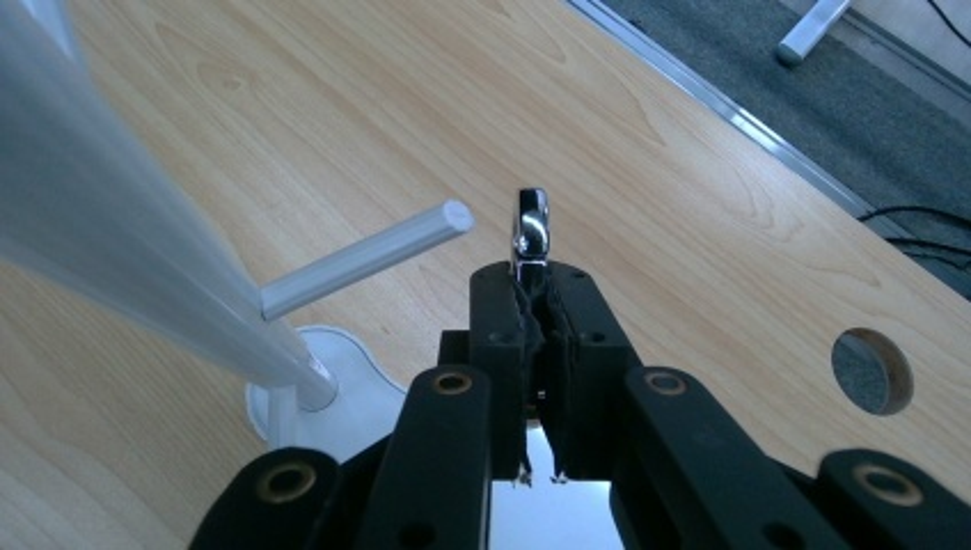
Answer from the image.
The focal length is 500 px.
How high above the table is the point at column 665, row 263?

It's 0.000 m up.

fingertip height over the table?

The drop is 0.145 m.

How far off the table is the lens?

It's 0.251 m up.

